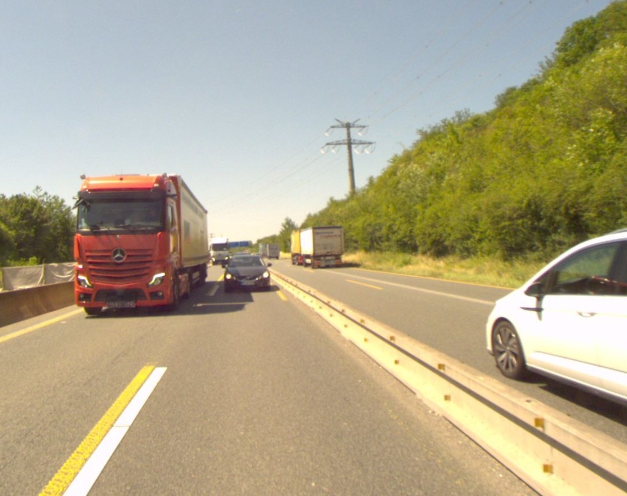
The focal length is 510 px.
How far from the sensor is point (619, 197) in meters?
18.0

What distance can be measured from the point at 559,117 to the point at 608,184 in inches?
232

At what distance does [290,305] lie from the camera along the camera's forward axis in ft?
50.9

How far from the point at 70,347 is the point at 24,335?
8.10 ft

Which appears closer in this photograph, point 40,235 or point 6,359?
point 6,359

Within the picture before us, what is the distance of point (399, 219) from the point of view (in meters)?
41.4

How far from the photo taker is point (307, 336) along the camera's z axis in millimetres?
9975

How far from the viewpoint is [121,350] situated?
8.64 m

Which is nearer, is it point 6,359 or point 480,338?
point 6,359

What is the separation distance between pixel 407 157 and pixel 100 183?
56.8 meters

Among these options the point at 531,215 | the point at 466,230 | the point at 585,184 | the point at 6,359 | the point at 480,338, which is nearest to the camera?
the point at 6,359

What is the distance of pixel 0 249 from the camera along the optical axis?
193ft

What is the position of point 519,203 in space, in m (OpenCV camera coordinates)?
(8.36, -1.85, 23.12)

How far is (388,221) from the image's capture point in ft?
143

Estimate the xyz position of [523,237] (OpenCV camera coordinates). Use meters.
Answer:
(8.89, -0.44, 24.09)

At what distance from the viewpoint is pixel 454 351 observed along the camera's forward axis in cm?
830

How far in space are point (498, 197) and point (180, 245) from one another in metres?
15.8

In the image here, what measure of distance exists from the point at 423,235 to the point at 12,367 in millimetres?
28474

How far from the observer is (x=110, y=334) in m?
10.3

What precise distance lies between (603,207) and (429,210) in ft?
47.1

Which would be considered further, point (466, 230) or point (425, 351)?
point (466, 230)

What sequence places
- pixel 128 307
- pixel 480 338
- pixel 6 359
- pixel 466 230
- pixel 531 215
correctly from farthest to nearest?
1. pixel 466 230
2. pixel 531 215
3. pixel 128 307
4. pixel 480 338
5. pixel 6 359

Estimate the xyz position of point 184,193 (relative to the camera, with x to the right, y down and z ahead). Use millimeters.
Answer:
(-4381, -1794, 16574)
